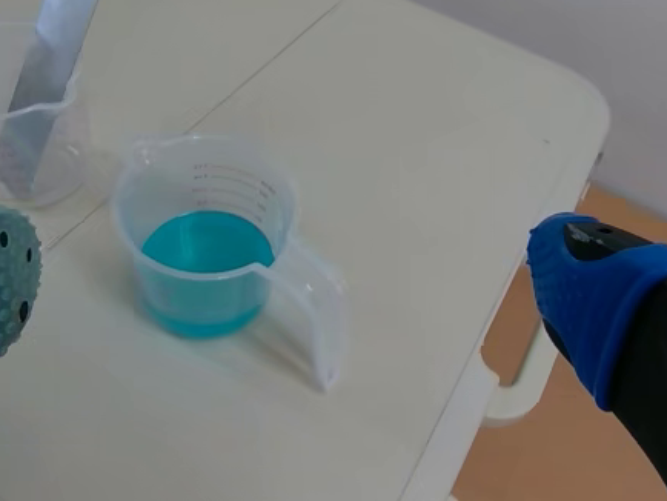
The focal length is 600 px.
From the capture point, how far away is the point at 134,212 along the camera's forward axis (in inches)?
13.04

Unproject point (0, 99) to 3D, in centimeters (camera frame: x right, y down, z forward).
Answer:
(-21.8, -9.9, 38.8)

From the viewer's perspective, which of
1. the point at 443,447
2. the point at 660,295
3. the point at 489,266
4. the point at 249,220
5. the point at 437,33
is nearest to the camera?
the point at 660,295

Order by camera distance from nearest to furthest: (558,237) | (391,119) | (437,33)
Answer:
1. (558,237)
2. (391,119)
3. (437,33)

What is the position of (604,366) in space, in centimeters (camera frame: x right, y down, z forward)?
(4.2, 1.8, 9.3)

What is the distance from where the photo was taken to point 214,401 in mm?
332

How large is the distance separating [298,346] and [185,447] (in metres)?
0.09

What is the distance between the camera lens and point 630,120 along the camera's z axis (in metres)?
0.71

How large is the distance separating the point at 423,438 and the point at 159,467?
0.462 ft

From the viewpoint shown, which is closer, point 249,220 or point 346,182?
point 249,220

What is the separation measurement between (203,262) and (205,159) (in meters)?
0.07

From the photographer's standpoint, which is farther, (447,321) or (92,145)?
(92,145)

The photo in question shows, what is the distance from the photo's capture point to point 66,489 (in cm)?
29.7

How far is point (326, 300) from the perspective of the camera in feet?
0.99

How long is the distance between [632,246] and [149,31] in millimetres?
504

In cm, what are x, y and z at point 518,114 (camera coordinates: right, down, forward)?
(16.1, -11.8, 51.4)

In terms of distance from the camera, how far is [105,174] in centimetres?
41.5

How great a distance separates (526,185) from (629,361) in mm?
396

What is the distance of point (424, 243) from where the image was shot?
16.52 inches

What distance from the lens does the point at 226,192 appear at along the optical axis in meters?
0.36

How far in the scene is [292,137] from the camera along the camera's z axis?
46.1cm

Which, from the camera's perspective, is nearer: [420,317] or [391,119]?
[420,317]

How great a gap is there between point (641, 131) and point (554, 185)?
0.33 metres
